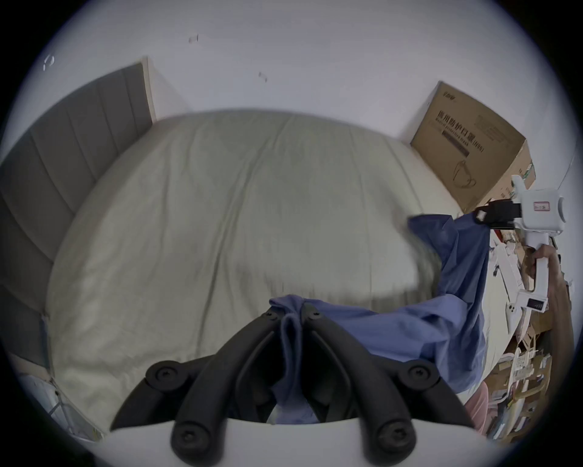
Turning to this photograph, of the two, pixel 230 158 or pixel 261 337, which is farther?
pixel 230 158

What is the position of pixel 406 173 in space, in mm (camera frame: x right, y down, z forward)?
(443, -236, 547)

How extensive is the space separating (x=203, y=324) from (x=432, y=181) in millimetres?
911

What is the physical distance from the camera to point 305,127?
23.84 inches

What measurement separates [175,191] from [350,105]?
86.6 cm

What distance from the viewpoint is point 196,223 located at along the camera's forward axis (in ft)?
0.952

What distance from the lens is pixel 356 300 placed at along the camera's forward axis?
255 mm

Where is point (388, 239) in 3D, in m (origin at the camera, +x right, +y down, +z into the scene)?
(0.209, 0.012, 0.337)

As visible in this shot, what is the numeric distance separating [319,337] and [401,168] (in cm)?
71.1

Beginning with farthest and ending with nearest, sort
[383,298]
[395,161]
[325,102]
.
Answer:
[325,102]
[395,161]
[383,298]

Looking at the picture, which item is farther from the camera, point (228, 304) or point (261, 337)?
point (228, 304)

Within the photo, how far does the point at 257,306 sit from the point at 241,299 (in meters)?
0.024

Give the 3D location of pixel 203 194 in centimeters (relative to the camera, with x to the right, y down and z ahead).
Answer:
(-18.8, -8.5, 33.2)

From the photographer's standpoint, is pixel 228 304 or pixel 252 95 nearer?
pixel 228 304

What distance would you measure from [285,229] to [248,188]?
12.9 centimetres

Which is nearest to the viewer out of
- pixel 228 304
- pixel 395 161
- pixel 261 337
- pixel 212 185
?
pixel 261 337

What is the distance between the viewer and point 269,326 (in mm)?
82

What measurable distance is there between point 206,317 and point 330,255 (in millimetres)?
223

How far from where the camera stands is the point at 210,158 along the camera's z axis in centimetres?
40.6

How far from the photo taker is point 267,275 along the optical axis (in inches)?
10.21

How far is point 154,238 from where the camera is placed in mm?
257

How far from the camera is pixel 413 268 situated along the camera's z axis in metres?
0.305

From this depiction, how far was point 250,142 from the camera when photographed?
477mm
